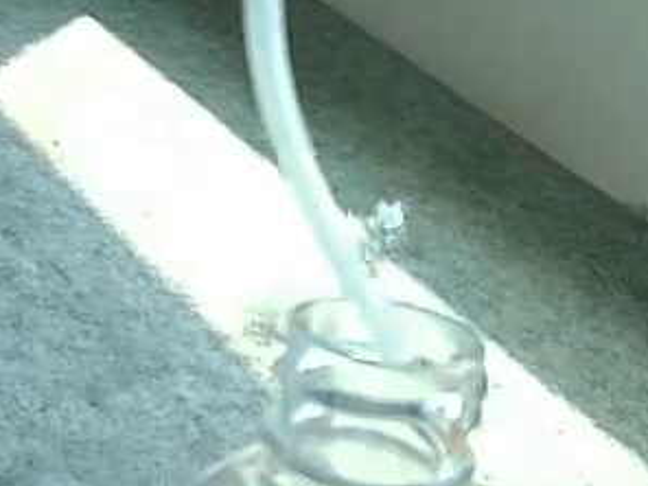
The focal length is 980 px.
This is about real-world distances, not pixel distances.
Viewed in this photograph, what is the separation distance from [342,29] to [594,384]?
301mm

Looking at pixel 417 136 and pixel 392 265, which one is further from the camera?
pixel 417 136

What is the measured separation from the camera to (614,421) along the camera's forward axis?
33.8 centimetres

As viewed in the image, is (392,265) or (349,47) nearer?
(392,265)

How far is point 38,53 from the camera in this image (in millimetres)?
450

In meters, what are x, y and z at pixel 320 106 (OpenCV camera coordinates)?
(-0.001, -0.066, 0.489)

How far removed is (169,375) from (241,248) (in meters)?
0.081

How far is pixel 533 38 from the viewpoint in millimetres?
517

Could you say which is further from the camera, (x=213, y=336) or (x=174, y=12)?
(x=174, y=12)

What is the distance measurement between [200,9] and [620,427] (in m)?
0.329

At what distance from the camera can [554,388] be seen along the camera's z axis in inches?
13.54

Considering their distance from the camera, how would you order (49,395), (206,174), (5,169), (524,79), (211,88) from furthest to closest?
(524,79) > (211,88) > (206,174) > (5,169) > (49,395)

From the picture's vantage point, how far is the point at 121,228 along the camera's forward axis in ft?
1.157

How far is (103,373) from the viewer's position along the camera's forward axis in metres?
0.288

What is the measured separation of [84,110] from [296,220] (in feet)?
0.333

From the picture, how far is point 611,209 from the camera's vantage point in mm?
484

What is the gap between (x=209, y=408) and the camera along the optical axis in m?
0.288

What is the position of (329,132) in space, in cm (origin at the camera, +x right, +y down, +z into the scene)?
(0.3, -5.1, 46.7)

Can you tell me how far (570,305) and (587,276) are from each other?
0.030 meters

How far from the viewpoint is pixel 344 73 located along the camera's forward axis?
53.2 cm

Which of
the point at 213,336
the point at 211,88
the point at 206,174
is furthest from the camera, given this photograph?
the point at 211,88

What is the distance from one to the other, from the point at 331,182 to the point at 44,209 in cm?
12.6

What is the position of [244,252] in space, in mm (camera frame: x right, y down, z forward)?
(-29, 4, 362)
